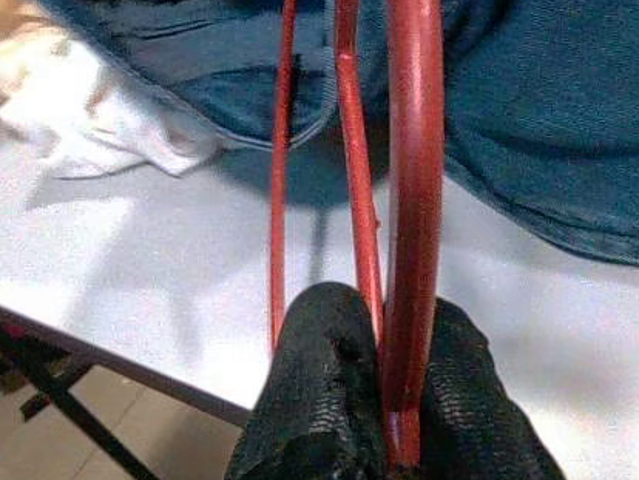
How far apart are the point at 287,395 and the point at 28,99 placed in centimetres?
30.6

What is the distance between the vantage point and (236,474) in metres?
0.063

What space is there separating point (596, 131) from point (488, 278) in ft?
0.170

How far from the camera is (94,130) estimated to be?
30.3cm

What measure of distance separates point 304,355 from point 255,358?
5.13 inches

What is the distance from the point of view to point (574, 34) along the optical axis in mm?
176

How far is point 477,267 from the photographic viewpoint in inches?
7.45

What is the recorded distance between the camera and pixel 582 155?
0.605 feet

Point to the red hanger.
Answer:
(411, 172)

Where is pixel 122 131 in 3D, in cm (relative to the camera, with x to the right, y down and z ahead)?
(-9.3, -5.1, 29.5)

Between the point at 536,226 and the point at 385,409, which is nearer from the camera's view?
the point at 385,409

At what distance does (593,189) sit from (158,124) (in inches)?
7.49

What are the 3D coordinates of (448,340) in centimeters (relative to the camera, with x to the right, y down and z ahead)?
(1.6, 1.2, 7.5)

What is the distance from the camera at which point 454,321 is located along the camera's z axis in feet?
0.265

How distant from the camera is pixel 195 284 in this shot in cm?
23.2

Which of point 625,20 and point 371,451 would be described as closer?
point 371,451

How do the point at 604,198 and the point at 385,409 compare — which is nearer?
the point at 385,409

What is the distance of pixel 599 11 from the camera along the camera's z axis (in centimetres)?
17.1
